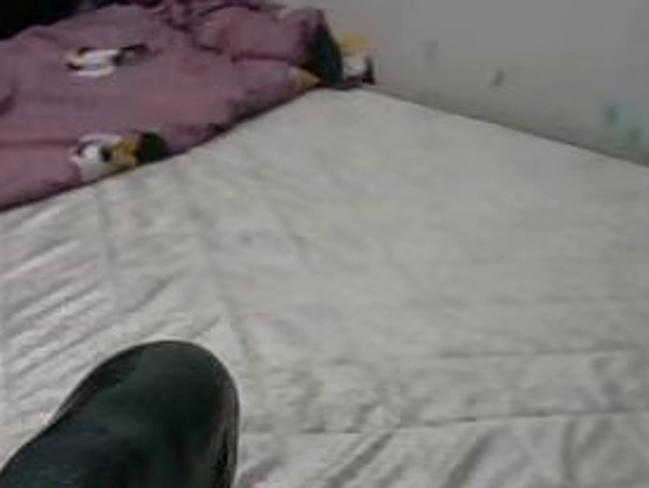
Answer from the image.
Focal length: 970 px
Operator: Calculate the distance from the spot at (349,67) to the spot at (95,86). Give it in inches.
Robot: 15.4 in.
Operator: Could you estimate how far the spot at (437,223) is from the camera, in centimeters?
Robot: 111.2 cm.
